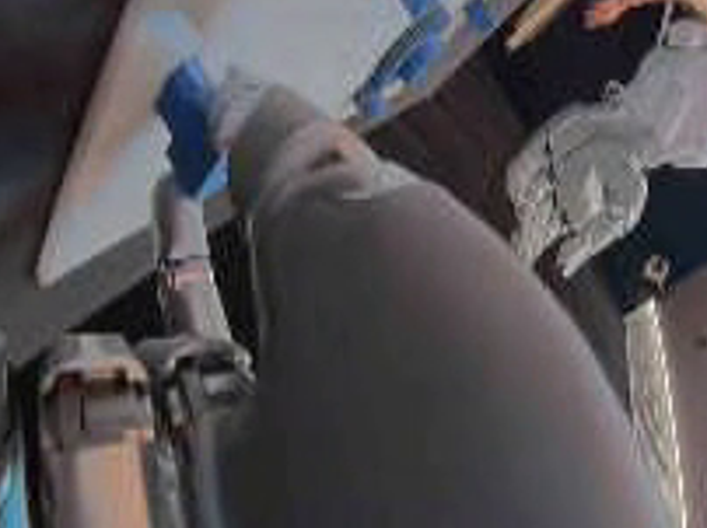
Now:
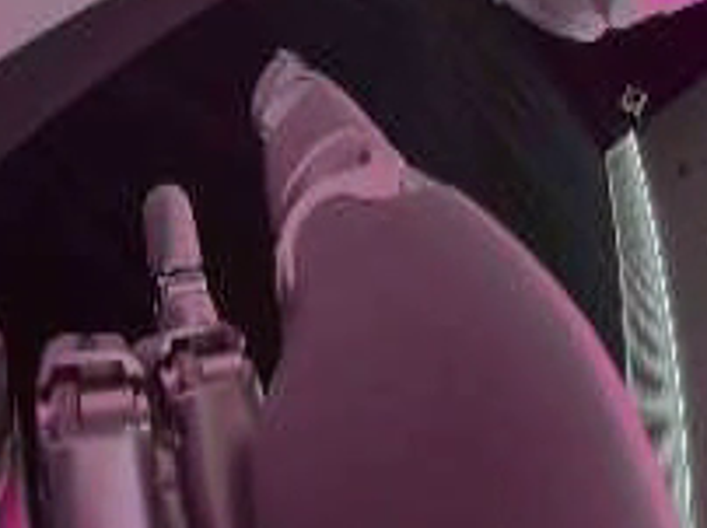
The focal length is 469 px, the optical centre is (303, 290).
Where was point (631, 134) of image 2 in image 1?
[653, 301]
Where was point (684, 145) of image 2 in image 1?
[703, 316]
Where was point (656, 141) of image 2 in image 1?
[676, 311]
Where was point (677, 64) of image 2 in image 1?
[700, 238]
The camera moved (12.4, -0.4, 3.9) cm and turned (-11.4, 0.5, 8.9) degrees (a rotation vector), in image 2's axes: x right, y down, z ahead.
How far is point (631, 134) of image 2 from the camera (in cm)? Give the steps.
Match in image 1: (653, 301)
Lens distortion: too large to triangulate
Depth by eye ≈ 234.8 cm
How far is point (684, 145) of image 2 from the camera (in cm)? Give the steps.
Match in image 1: (703, 316)
Lens distortion: too large to triangulate
Depth by eye ≈ 192.5 cm
